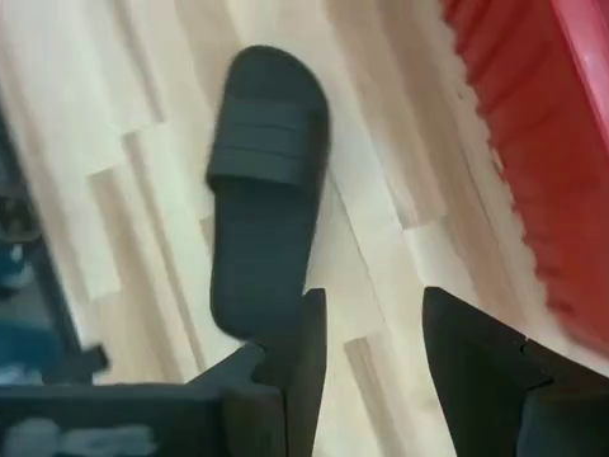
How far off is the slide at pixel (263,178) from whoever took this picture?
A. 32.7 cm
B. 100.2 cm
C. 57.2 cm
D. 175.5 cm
A
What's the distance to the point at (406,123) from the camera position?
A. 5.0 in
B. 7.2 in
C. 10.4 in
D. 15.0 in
D
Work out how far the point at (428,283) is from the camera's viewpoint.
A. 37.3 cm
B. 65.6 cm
A
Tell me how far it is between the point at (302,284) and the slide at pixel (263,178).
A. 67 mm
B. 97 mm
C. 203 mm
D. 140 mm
B
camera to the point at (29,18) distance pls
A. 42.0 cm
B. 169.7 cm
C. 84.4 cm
A
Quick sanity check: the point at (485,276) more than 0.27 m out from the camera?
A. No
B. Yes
B
